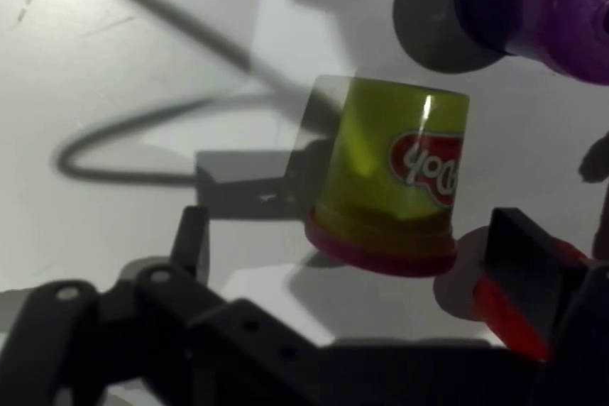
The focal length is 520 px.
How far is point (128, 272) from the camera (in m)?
0.213
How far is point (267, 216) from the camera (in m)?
0.205
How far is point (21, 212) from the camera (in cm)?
20.1
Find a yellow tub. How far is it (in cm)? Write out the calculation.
Position in the image: (384, 158)
Endpoints: (375, 271), (402, 83)
Span in pixels = sqrt((402 - 375)**2 + (271 - 83)**2) = 190 px
Physical span ~ 5.7 cm
Depth = focal length * physical span / span in pixels = 520 * 5.7 / 190 = 15.6 cm
